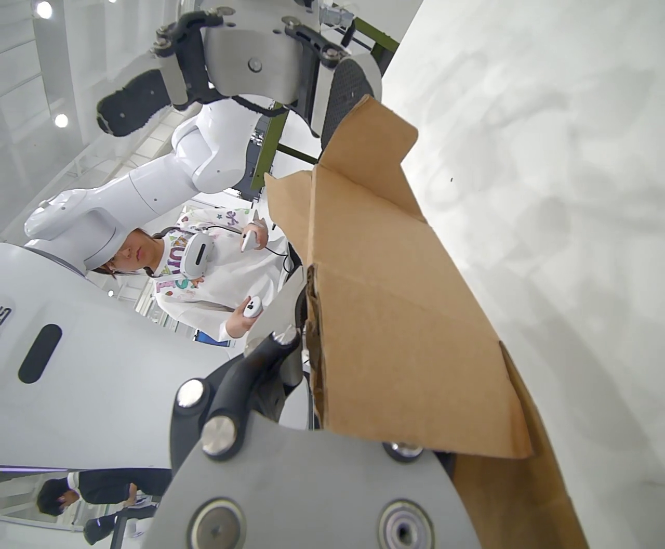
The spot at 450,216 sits 26.8 centimetres from the camera.
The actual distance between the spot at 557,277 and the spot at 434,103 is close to 28.0 centimetres.
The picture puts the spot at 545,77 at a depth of 19.3 centimetres.
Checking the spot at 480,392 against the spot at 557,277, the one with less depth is the spot at 480,392.
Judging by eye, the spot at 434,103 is 32.9 centimetres from the camera.
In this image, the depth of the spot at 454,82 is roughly 30.0 centimetres.
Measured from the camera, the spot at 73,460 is 27.2 centimetres away.
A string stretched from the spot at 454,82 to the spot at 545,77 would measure 12.9 centimetres.
